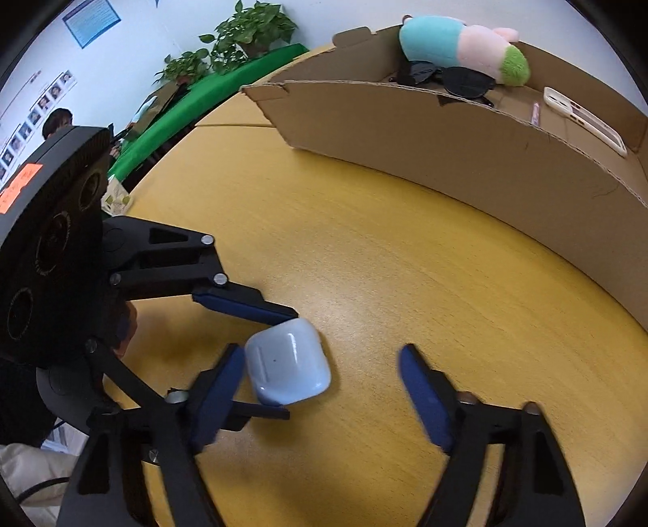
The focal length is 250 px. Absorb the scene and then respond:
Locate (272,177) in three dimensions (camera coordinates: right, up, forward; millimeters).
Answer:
(-47, 98, 222)

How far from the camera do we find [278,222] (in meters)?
0.191

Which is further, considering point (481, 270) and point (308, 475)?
point (481, 270)

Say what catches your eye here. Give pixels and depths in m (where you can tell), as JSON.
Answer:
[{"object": "cardboard box", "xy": [445, 142], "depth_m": 0.107}, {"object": "plush toy", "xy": [457, 44]}, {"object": "earbud case", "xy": [287, 365], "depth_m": 0.118}, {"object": "pink pen", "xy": [535, 111]}, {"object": "phone case", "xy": [583, 118]}, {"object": "seated person", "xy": [56, 121]}]

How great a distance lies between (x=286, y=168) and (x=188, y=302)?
15.3cm

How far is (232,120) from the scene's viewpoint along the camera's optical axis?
35.6cm

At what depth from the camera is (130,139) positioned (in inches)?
36.04

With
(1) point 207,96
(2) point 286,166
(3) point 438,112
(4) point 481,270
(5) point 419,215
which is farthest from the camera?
(1) point 207,96

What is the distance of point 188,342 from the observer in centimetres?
16.9

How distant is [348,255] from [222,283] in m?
0.079

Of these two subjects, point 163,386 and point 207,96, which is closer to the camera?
point 163,386

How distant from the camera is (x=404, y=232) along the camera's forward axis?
151 mm

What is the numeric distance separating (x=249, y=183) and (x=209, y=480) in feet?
0.859

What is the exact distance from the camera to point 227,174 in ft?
0.854

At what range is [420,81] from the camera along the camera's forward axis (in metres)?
0.213

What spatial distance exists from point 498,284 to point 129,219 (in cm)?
22.8

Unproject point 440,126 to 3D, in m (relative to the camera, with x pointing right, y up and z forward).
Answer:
(0.060, 0.078, 0.099)

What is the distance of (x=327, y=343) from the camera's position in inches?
5.36
